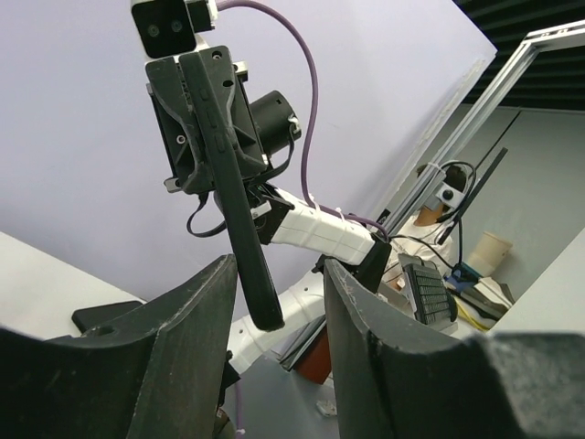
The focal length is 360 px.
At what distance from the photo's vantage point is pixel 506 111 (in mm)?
3651

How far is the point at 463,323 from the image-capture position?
249.5 centimetres

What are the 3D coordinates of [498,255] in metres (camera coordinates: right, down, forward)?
(1.590, 0.245, 2.726)

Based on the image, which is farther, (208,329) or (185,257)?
(185,257)

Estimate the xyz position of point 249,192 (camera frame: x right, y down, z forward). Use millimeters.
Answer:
(-42, -32, 377)

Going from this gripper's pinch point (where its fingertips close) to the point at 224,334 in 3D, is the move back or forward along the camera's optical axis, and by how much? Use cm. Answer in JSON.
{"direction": "back", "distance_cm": 2.2}

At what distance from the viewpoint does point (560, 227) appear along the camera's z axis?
252.6 centimetres

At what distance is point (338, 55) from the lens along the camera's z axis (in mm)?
773

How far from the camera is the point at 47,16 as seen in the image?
2.076 ft

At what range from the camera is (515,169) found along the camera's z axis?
3.173 meters

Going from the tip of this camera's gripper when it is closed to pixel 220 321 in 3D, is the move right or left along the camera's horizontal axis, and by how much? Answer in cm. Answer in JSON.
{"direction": "left", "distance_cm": 1.9}

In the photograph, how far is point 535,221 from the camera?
2729 mm

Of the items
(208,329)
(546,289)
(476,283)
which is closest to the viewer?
(208,329)

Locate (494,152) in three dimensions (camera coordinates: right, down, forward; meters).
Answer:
(2.005, -0.702, 3.512)

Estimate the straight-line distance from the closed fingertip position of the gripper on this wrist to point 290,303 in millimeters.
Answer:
418

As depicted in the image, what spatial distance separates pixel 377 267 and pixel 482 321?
229.4 cm

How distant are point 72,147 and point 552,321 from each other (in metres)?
2.507

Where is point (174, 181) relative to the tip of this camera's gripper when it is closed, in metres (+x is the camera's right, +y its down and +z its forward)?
(-0.083, -0.049, 0.122)

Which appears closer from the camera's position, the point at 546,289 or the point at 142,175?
the point at 142,175

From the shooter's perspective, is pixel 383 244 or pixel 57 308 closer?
pixel 383 244

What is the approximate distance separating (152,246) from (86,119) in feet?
0.951

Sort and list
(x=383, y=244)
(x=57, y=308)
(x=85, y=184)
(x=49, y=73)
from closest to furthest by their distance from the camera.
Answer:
(x=383, y=244) → (x=57, y=308) → (x=49, y=73) → (x=85, y=184)

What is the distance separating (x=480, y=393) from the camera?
32 mm

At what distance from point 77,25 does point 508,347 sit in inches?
32.46

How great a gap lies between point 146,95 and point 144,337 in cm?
73.8

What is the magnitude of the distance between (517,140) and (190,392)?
397.6 cm

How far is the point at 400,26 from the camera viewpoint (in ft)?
2.571
